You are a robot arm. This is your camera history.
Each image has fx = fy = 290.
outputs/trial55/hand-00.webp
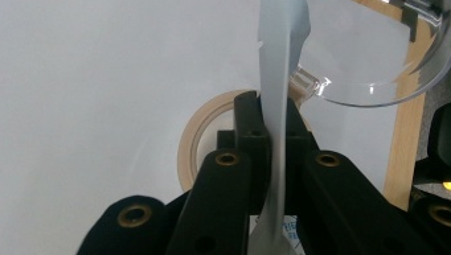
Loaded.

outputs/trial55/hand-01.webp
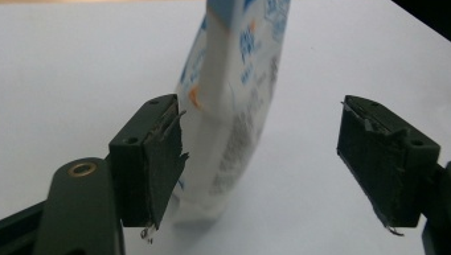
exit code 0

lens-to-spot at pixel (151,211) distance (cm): 8.1
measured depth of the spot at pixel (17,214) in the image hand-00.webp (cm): 22.2
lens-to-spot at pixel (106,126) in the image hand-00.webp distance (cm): 24.4
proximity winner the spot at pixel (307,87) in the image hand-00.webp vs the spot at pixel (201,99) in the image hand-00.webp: spot at pixel (307,87) in the image hand-00.webp
